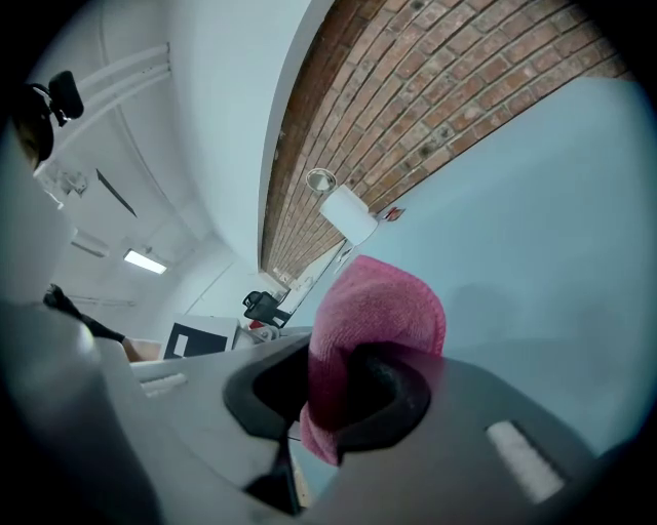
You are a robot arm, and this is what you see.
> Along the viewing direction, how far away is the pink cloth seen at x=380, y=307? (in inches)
3.2 inches
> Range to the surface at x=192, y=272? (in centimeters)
327.4 centimeters
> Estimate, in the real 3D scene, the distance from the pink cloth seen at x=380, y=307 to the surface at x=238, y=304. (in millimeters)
4427 millimeters
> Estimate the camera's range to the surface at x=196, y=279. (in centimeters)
329.3 centimeters
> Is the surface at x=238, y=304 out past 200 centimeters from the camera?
Yes
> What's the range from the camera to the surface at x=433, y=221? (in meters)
0.282 meters
